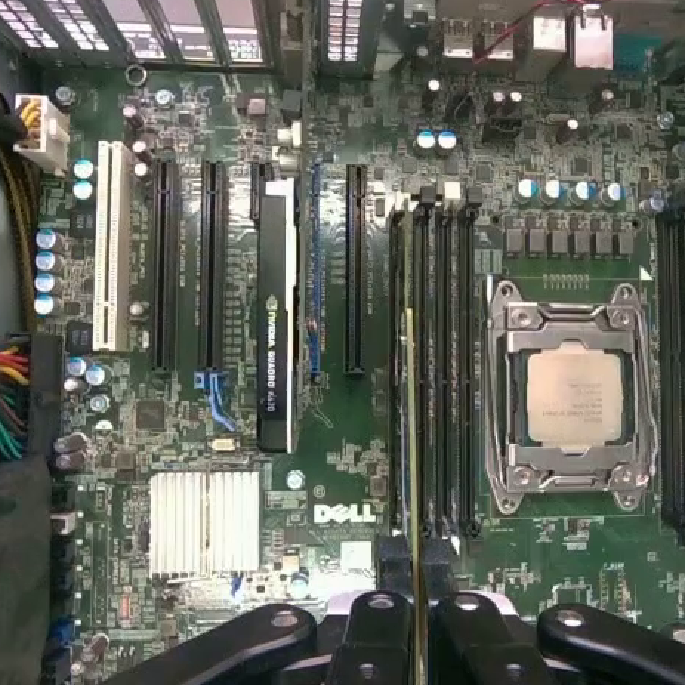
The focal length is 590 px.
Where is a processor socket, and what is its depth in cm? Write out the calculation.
Position in the image: (565, 378)
Edges: (485, 397), (650, 391)
Size in pixels = sqrt((650 - 485)**2 + (397 - 391)**2) = 165 px
Real size ~ 7.7 cm
Distance from the camera = focal length * real size / size in pixels = 590 * 7.7 / 165 = 27.5 cm
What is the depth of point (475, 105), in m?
0.27
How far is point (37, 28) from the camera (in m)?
0.22
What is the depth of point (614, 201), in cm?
26.4
